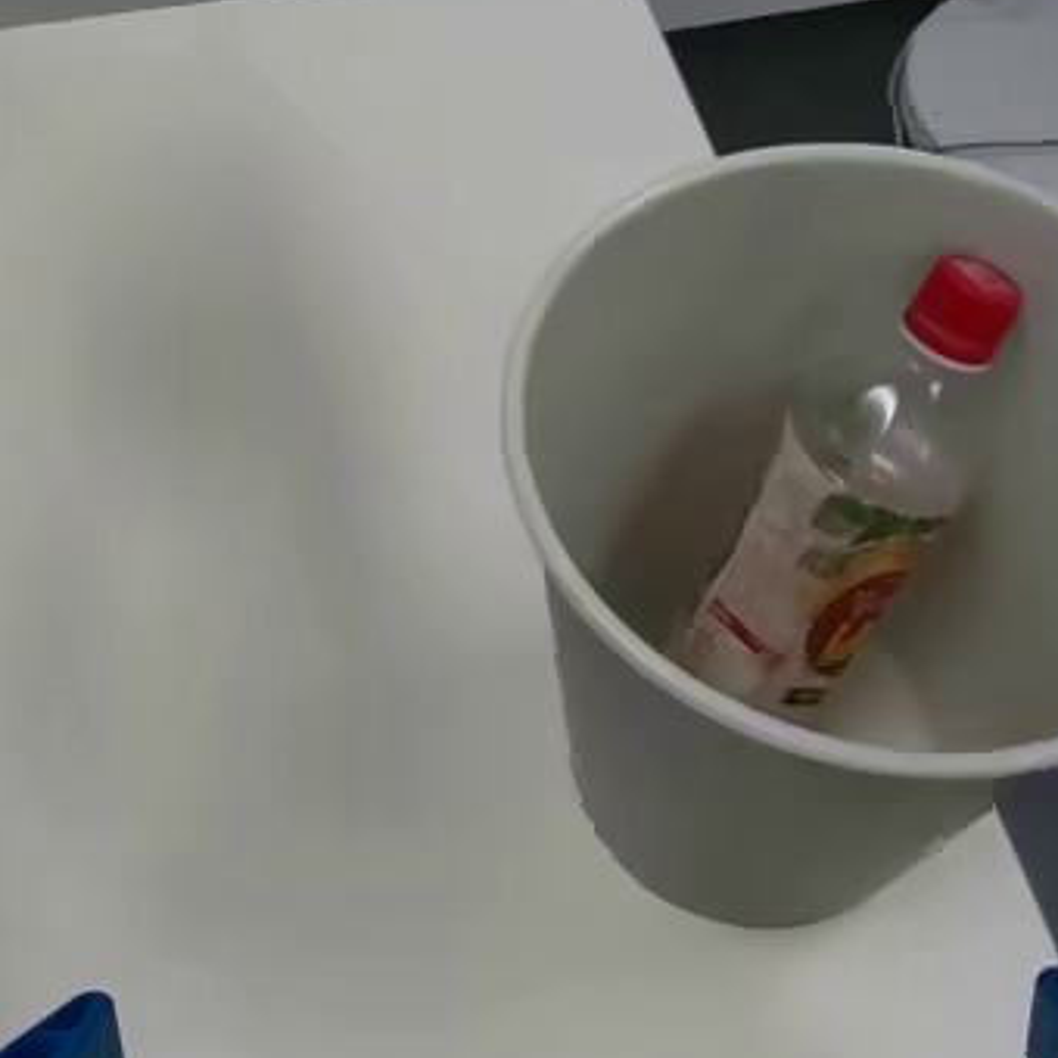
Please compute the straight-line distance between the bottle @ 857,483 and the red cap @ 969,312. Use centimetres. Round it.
6
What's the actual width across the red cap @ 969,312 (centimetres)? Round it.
3
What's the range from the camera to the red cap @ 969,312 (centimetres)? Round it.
37
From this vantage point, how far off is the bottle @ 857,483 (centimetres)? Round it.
40
